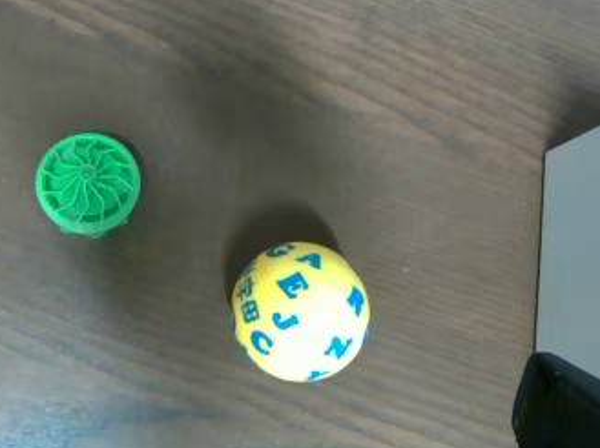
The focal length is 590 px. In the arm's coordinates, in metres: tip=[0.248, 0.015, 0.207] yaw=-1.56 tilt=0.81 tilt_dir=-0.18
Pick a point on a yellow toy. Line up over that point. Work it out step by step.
Yellow toy: pixel (300, 294)
Going straight down, the gripper lands at: (140, 380)
Gap right in the image ≈ 0.064 m
Gap up in the image ≈ 0.036 m
Image right, in the arm's axes = (cos(yaw), sin(yaw)) = (cos(-1.56), sin(-1.56)) = (0.011, -1.000)
Image up, in the arm's axes = (-sin(yaw), cos(yaw)) = (1.000, 0.011)
Move = gap right * image right + gap up * image up = 0.064 * (0.011, -1.000) + 0.036 * (1.000, 0.011) = (0.037, -0.064) m
Target = tip + move = (0.248, 0.015) + (0.037, -0.064) = (0.285, -0.049) m
Distance to move = sqrt(0.037^2 + (-0.064)^2) = 0.074 m
Lined up already (within 0.02 m)? 0.074 >= 0.02, so no
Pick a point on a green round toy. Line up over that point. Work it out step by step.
Green round toy: pixel (88, 168)
Going straight down, the gripper lands at: (140, 380)
Gap right in the image ≈ -0.033 m
Gap up in the image ≈ 0.101 m
Image right, in the arm's axes = (cos(yaw), sin(yaw)) = (cos(-1.56), sin(-1.56)) = (0.011, -1.000)
Image up, in the arm's axes = (-sin(yaw), cos(yaw)) = (1.000, 0.011)
Move = gap right * image right + gap up * image up = -0.033 * (0.011, -1.000) + 0.101 * (1.000, 0.011) = (0.101, 0.034) m
Target = tip + move = (0.248, 0.015) + (0.101, 0.034) = (0.349, 0.049) m
Distance to move = sqrt(0.101^2 + 0.034^2) = 0.107 m
Lined up already (within 0.02 m)? 0.107 >= 0.02, so no
